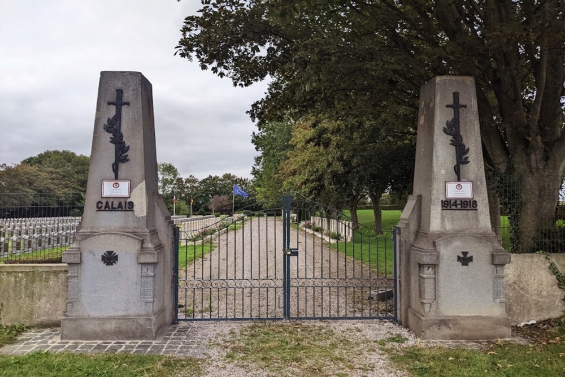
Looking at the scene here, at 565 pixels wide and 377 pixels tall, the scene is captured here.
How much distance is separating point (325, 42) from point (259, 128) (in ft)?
14.9

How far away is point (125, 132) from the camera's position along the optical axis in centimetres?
644

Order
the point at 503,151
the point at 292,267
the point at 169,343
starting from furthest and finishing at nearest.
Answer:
the point at 292,267 → the point at 503,151 → the point at 169,343

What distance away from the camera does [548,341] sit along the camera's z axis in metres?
6.03

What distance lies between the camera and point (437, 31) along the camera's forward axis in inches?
347

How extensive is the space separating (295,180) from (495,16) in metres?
16.0

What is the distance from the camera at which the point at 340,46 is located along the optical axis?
6.93m

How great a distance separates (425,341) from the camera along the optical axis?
6043mm

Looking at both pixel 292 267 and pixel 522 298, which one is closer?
pixel 522 298

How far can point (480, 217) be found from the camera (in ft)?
21.1

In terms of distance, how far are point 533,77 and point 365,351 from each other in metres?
9.17

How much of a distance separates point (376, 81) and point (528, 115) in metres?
3.99

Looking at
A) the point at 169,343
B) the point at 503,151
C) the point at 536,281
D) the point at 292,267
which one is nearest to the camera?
the point at 169,343

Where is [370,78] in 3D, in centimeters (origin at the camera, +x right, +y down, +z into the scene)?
(190, -235, 806)

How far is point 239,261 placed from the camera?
15086 millimetres

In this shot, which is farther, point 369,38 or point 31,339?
point 369,38

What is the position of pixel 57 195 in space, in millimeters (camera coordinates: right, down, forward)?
(-5377, 162, 8977)

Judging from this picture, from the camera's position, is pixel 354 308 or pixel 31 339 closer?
pixel 31 339

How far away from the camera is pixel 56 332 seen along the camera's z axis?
256 inches

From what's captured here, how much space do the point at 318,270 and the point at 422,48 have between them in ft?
25.0

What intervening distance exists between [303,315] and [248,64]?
592 cm

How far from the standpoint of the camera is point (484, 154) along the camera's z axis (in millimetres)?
10109

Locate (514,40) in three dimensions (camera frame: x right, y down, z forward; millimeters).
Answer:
(3992, -2532, 6453)
